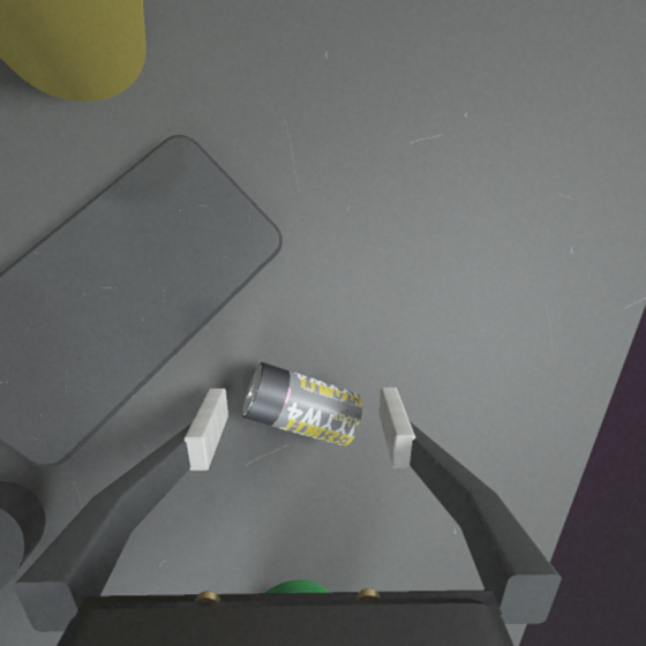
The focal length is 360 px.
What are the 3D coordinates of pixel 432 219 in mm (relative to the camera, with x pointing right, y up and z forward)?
(62, 59, 205)

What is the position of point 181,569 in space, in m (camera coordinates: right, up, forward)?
(-0.065, -0.113, 0.166)

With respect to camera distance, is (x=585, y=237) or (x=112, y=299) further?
(x=585, y=237)

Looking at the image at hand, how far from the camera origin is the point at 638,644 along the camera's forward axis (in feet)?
1.091

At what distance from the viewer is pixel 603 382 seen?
24.5cm

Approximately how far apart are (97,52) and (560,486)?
0.326m

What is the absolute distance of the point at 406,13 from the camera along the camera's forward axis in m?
0.200

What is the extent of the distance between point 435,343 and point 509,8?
0.211 meters

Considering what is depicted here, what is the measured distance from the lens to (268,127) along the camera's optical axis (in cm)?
17.7

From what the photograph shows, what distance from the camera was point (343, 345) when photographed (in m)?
0.189

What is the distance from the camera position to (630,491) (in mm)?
393

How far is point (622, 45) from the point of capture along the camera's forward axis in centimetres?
25.0

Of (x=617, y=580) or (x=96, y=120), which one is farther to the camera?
(x=617, y=580)

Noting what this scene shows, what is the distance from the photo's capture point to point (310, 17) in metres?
0.184

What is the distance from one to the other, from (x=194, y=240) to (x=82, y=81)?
0.070 metres

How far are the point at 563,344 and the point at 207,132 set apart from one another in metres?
0.244

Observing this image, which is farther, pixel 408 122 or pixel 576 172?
pixel 576 172
